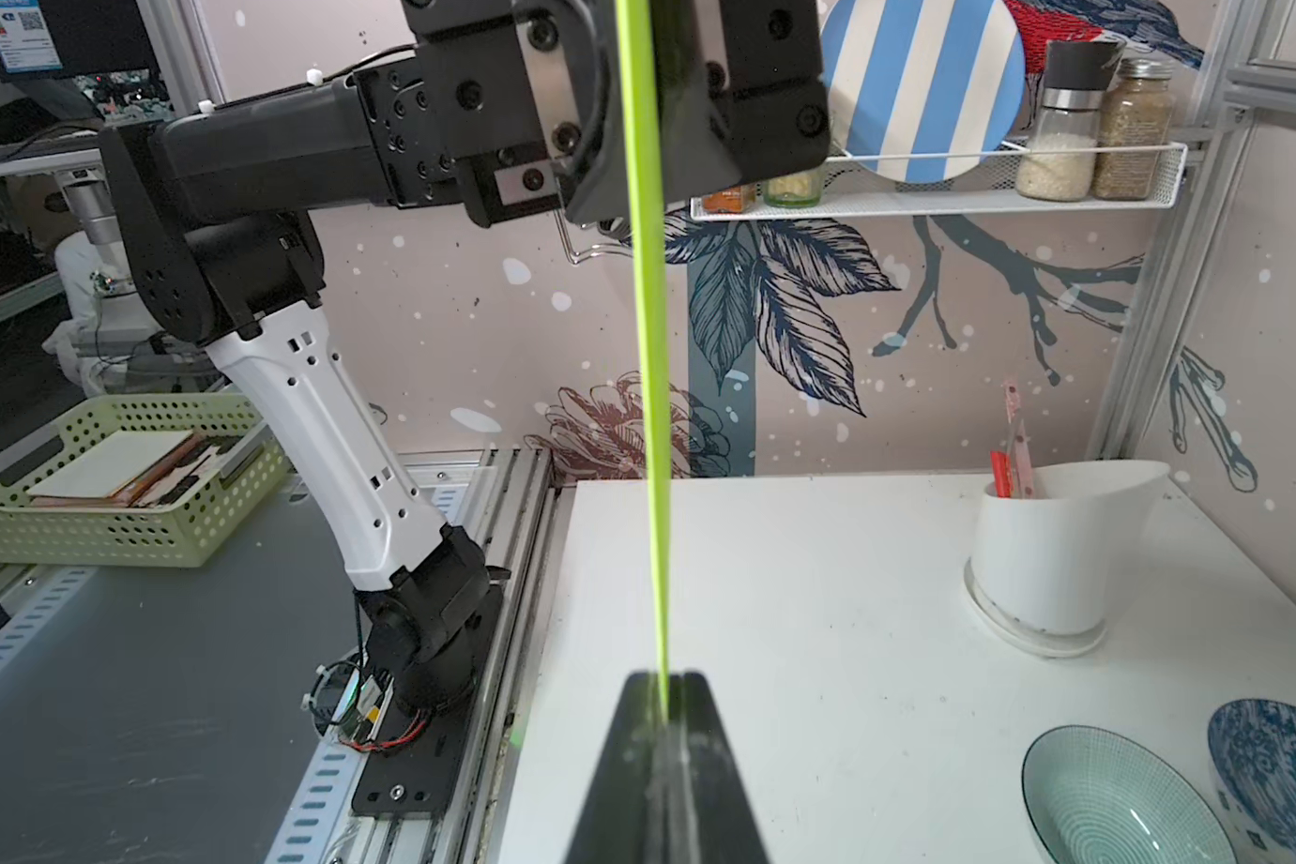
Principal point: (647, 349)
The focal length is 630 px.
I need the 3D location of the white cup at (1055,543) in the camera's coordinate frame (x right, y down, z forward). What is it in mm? 313, 148, 502
